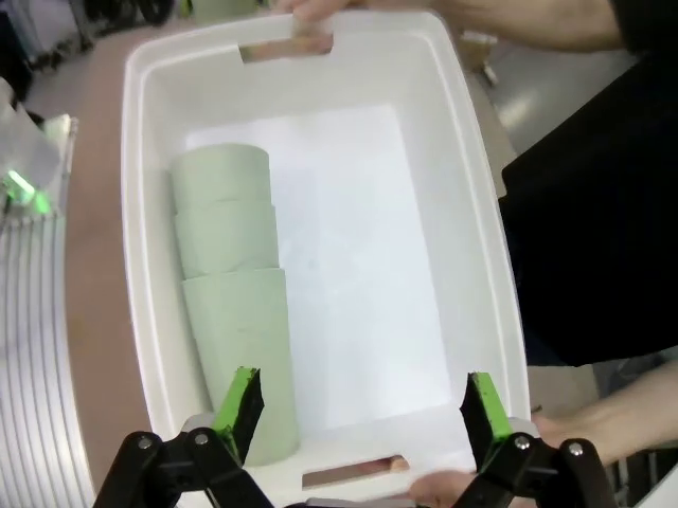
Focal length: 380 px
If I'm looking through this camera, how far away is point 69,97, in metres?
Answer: Close to 1.497 m.
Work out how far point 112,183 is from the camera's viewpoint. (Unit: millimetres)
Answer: It's 496 mm away.
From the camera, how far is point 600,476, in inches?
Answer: About 2.7 in.
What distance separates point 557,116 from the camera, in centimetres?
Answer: Approximately 212.7 cm.
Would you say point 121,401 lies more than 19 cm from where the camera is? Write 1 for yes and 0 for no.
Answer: 1
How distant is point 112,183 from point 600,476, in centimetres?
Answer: Around 61.6 cm, point to point.
